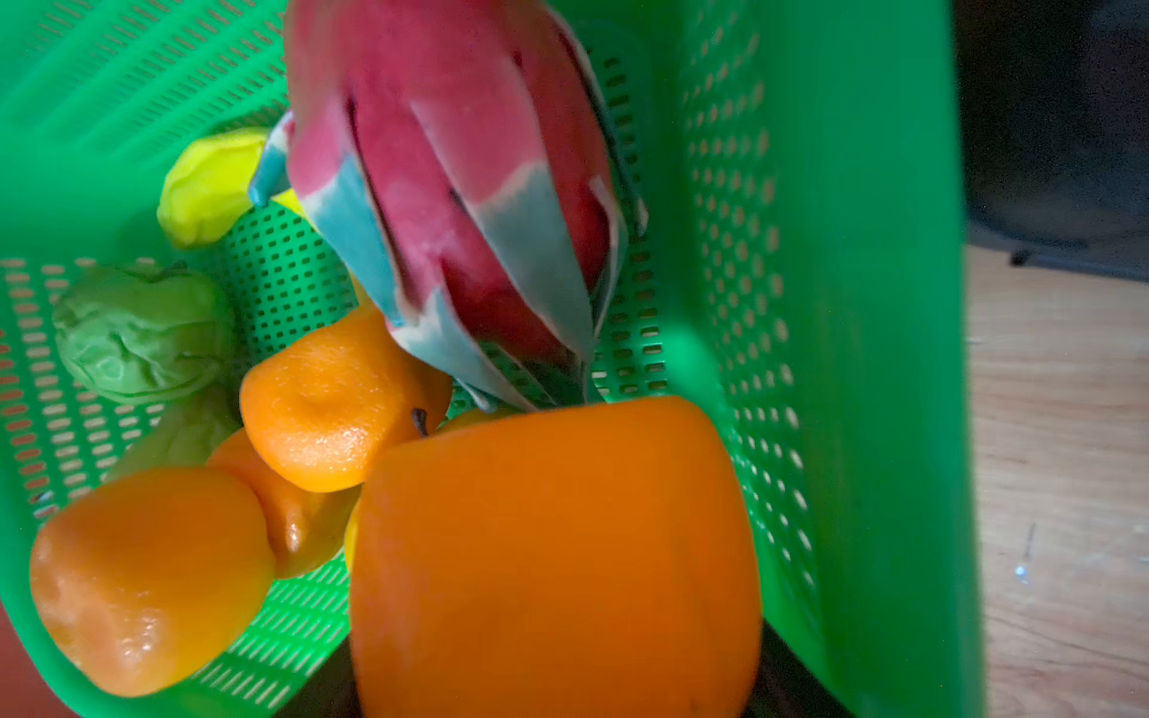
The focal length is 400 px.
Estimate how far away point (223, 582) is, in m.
0.156
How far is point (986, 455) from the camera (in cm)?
12.6
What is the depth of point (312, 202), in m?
0.098
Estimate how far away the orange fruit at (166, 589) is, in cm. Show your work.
Physical size ≈ 7.5 cm
Opposite edges: (106, 485), (208, 663)
Apparent size = √((208 − 106)² + (663 − 485)²) = 205 px
Distance from the camera = focal length × physical size ÷ apparent size = 400 × 7.5 ÷ 205 = 14.6 cm
